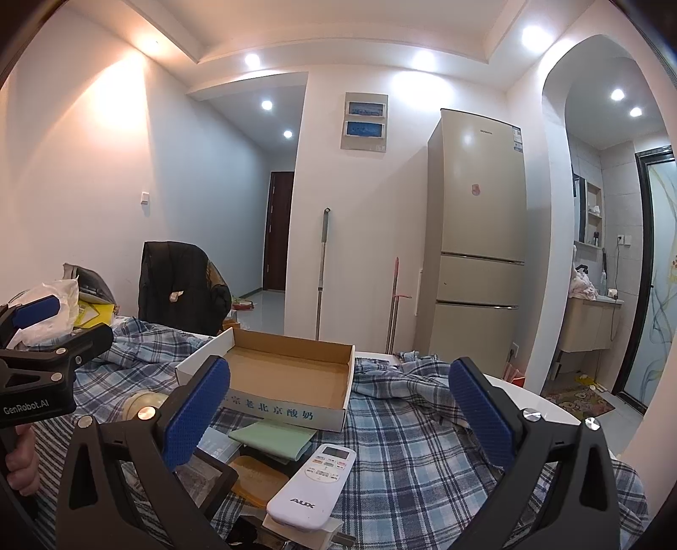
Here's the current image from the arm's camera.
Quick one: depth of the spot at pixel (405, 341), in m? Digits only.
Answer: 1.76
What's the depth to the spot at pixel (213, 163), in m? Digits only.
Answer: 2.55
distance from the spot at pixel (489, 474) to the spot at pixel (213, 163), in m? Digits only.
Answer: 3.27
